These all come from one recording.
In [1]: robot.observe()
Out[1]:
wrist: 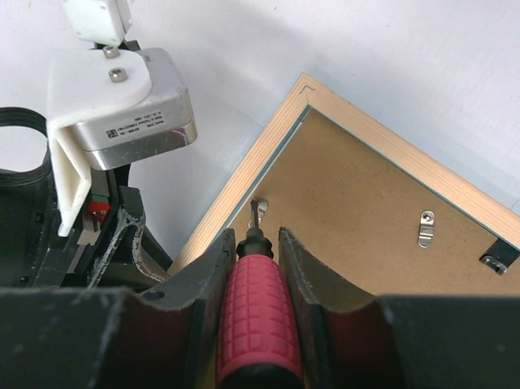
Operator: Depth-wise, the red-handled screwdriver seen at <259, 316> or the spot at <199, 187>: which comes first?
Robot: red-handled screwdriver seen at <259, 316>
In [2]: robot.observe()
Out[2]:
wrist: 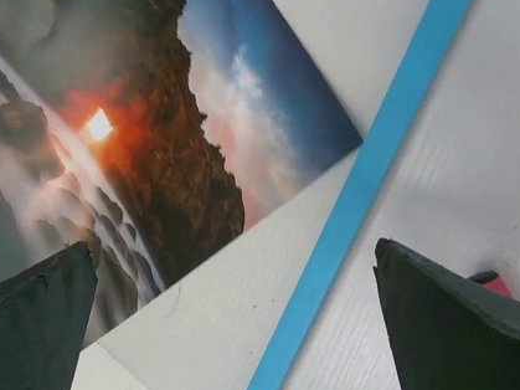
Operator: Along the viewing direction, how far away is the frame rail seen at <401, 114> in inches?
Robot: 11.3
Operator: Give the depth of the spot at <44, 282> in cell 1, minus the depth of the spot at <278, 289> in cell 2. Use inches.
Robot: -8.3
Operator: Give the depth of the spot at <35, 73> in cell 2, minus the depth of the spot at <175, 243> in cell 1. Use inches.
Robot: 6.3
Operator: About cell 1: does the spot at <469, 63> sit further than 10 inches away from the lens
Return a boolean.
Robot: False
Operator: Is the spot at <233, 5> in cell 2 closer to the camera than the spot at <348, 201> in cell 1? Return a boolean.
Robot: False
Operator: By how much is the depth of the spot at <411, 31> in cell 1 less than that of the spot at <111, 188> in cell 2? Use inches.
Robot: 8.4
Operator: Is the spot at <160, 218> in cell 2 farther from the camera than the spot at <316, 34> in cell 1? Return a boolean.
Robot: True
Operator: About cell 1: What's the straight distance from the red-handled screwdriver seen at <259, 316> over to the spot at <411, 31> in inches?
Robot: 8.0
